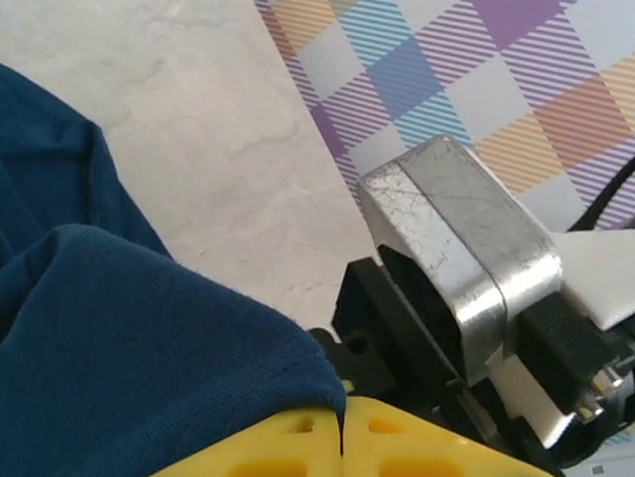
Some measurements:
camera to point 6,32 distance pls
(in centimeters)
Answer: Around 44.3 centimeters.
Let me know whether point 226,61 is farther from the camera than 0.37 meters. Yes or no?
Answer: Yes.
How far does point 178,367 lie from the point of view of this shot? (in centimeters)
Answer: Around 9.9 centimeters.
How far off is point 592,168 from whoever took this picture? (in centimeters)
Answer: Around 65.8 centimeters.
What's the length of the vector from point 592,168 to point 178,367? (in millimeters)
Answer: Around 679 millimeters.
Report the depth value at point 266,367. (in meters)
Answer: Around 0.089 meters.
